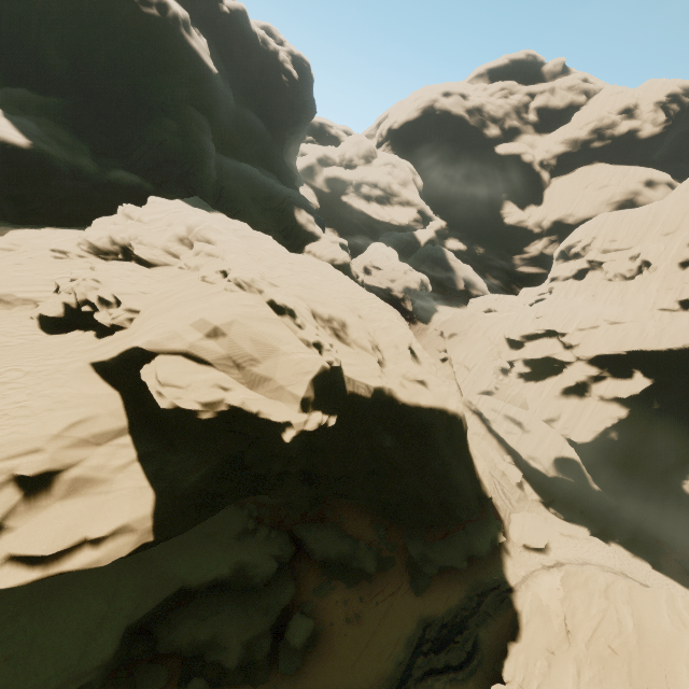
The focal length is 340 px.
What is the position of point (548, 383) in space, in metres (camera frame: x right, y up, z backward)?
(22.97, -4.42, -38.78)

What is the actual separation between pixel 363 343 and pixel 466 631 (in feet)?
64.9

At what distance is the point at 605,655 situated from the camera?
59.8 ft

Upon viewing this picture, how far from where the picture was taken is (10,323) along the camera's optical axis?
14680 millimetres

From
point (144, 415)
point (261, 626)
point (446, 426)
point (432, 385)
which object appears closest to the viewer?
point (144, 415)

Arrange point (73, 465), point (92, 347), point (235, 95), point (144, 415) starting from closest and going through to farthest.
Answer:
point (73, 465), point (144, 415), point (92, 347), point (235, 95)

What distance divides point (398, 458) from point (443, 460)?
3.91 metres

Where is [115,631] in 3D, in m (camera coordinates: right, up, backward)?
(-10.62, -13.32, -16.00)

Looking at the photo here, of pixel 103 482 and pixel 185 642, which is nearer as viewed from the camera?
pixel 103 482

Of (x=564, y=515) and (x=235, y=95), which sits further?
(x=235, y=95)

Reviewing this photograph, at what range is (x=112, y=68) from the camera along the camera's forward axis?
31.8 meters

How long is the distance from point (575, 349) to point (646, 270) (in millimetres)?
16561

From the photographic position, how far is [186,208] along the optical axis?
27.2 metres

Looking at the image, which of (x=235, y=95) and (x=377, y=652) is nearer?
(x=377, y=652)

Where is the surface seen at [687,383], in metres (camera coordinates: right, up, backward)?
(31.46, -3.61, -31.61)

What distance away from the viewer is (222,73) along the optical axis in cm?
4462

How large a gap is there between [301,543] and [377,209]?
70.6 m

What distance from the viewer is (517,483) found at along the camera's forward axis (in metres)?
35.1

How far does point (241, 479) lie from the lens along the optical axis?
1473 centimetres

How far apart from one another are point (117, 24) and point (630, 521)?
66.7 metres

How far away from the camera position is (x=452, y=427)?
25297mm

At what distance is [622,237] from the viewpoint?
1972 inches

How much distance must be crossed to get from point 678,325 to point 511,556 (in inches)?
1049
